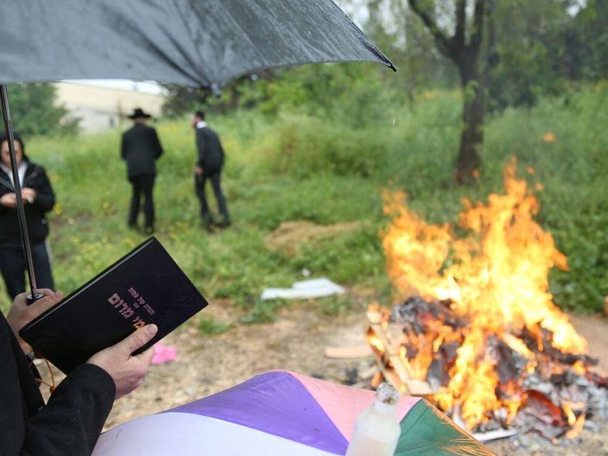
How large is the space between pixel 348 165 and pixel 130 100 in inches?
1027

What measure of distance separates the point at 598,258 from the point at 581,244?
1.06 feet

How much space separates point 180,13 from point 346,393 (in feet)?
3.80

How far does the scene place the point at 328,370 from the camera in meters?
5.01

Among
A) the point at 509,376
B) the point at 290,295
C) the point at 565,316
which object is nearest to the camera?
the point at 509,376

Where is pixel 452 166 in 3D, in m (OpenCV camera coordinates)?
(2.62, -1.10, 10.54)

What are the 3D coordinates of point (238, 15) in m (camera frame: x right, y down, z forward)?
(-0.12, -0.39, 1.08)

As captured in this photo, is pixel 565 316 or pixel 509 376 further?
pixel 565 316

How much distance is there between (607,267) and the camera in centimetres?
697

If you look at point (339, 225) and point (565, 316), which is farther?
point (339, 225)

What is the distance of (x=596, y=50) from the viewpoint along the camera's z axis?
68.8 ft

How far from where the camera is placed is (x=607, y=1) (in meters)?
10.7

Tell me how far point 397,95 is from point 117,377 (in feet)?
47.3

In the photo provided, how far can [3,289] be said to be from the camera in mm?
6594

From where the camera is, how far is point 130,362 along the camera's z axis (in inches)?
58.1

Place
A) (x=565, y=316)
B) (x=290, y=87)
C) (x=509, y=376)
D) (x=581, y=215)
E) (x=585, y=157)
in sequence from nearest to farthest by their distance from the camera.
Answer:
1. (x=509, y=376)
2. (x=565, y=316)
3. (x=581, y=215)
4. (x=585, y=157)
5. (x=290, y=87)

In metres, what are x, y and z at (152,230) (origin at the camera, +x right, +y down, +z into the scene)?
(-2.46, 0.04, 9.34)

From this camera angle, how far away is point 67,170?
13425 millimetres

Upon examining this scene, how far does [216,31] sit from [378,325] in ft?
12.7

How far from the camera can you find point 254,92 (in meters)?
16.0

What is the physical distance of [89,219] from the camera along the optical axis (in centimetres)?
1041

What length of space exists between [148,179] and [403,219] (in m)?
4.06

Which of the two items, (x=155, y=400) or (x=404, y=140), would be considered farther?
(x=404, y=140)
